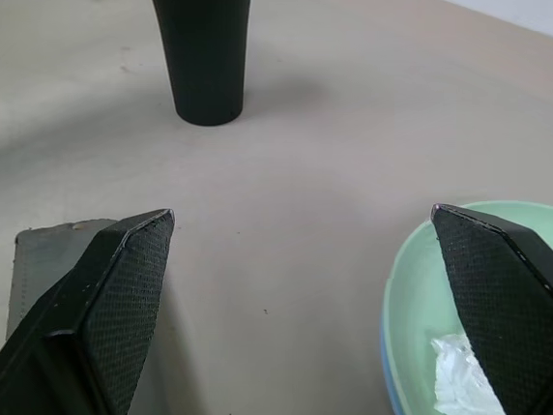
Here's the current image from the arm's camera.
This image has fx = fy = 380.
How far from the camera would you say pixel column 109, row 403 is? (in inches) 2.6 in.
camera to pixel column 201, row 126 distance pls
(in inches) 12.3 in.
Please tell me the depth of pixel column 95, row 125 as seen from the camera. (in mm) 305 mm.
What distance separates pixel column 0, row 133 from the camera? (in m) 0.293 m.
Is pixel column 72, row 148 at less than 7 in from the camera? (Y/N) N.
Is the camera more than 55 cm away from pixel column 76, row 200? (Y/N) N.
